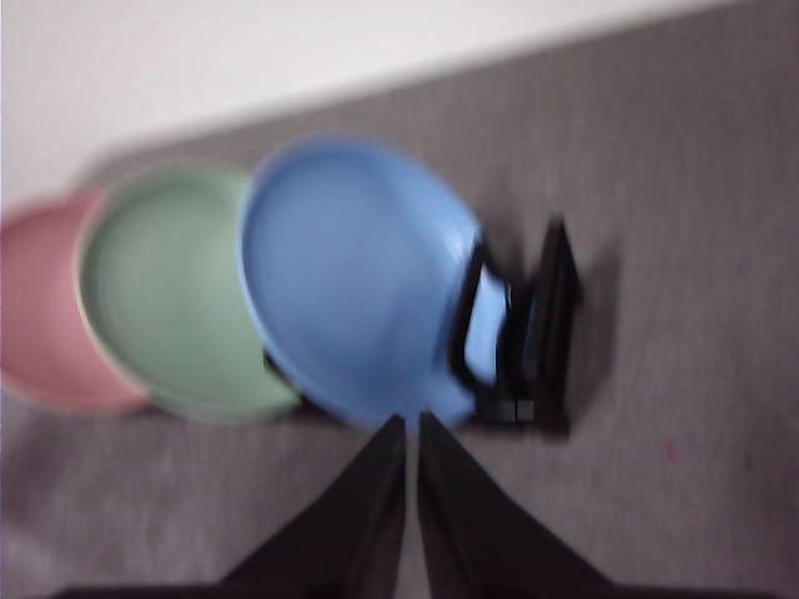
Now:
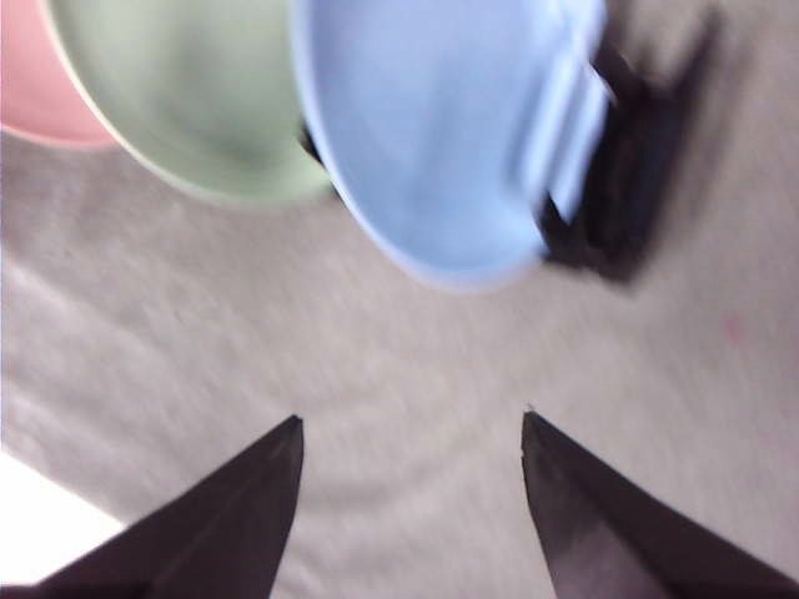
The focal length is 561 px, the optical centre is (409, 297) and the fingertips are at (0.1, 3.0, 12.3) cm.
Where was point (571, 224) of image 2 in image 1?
[493, 385]
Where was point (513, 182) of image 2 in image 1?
[439, 361]
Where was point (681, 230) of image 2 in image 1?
[598, 383]
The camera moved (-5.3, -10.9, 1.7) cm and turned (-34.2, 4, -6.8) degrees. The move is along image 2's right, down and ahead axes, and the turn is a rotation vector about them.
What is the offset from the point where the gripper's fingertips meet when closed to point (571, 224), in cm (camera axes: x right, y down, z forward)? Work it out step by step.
Match in image 1: (493, 385)
Lens distortion: small
Without the rotation = (493, 385) rotated by (34.2, -4, 6.8) degrees = (467, 42)
Parallax in y = 42 - 224 = -182 px
Pixels from centre = 42 - 297 = -255 px
Depth = (focal length × move down - pixels from centre × move ahead) / parallax = (561 × (-10.9) - (-255) × 1.7) / (-182) = (-6114.9 - (-433.5)) / (-182) = -5681.4 / (-182) = 31.2 cm
Right of the camera = (x - centre x) × depth / focal length = (571 - 409) × 31.2 / 561 = 9.0 cm
Down from the camera = (y - centre y) × depth / focal length = (224 - 297) × 31.2 / 561 = -4.1 cm
From the fingertips = (right, down, depth) - fingertips = (9.0, -4.1, 31.2) - (0.1, 3.0, 12.3) = (8.9, -7.1, 18.9) cm
Would closing now pinch that exact spot? no
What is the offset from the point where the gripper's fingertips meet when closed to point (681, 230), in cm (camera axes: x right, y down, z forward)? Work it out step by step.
Match in image 1: (598, 383)
Lens distortion: small
Without the rotation = (598, 383) rotated by (34.2, -4, 6.8) degrees = (577, 55)
Parallax in y = 55 - 230 = -175 px
Pixels from centre = 55 - 297 = -242 px
Depth = (focal length × move down - pixels from centre × move ahead) / parallax = (561 × (-10.9) - (-242) × 1.7) / (-175) = (-6114.9 - (-411.4)) / (-175) = -5703.5 / (-175) = 32.6 cm
Right of the camera ≈ 15.6 cm
Down from the camera ≈ -3.9 cm
From the fingertips = (right, down, depth) - fingertips = (15.6, -3.9, 32.6) - (0.1, 3.0, 12.3) = (15.5, -6.9, 20.3) cm
Would closing now pinch that exact spot? no
